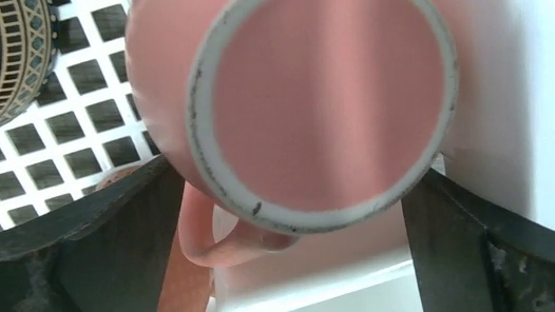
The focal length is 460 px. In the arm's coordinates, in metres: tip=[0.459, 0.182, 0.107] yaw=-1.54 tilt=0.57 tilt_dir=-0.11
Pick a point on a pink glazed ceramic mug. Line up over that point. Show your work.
Pink glazed ceramic mug: at (290, 43)
Going straight down, the gripper lands at: (277, 99)
Gap right in the picture: about -0.003 m
Gap up in the picture: about 0.048 m
Picture right, in the arm's axes = (cos(yaw), sin(yaw)) = (cos(-1.54), sin(-1.54)) = (0.031, -1.000)
Picture up, in the arm's axes = (-sin(yaw), cos(yaw)) = (1.000, 0.031)
Move = gap right * picture right + gap up * picture up = -0.003 * (0.031, -1.000) + 0.048 * (1.000, 0.031) = (0.048, 0.004) m
Target = tip + move = (0.459, 0.182) + (0.048, 0.004) = (0.507, 0.186) m
Length of the move = sqrt(0.048^2 + 0.004^2) = 0.048 m
Lined up before the move (within 0.02 m)? 0.048 >= 0.02, so no
